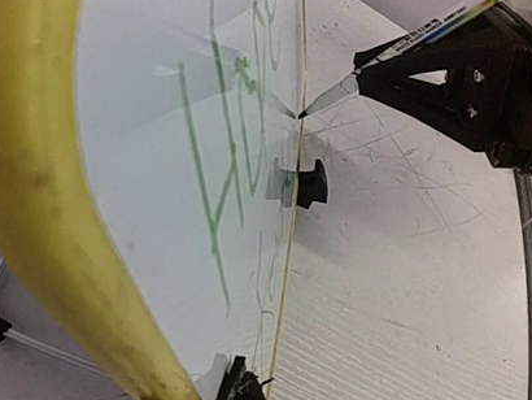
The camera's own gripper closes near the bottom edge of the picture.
What is the two-direction offset between the gripper axis and the marker at pixel (434, 30)? Move 11.8 centimeters to the right and 6.2 centimeters up to align with the marker at pixel (434, 30).
By how much should the gripper move forward to bring its tips level with the marker at pixel (434, 30)? About 16.0 centimeters.
